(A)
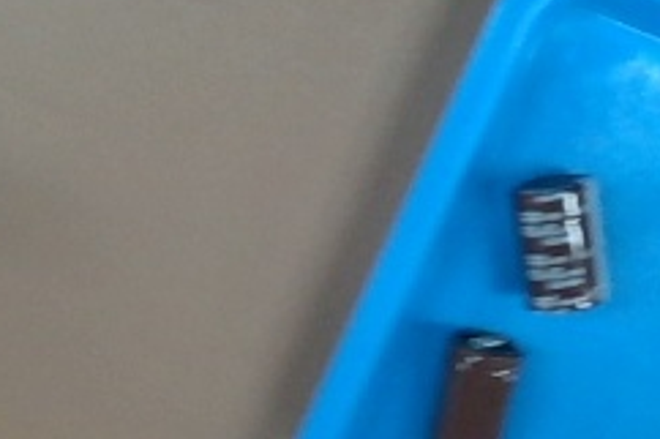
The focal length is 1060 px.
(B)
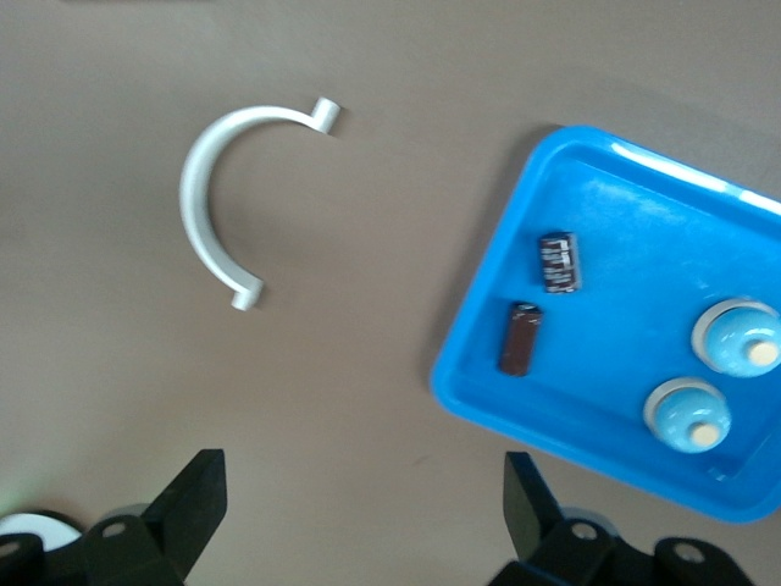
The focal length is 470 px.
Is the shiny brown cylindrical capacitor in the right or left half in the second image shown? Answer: right
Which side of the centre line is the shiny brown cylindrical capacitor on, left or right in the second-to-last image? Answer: right
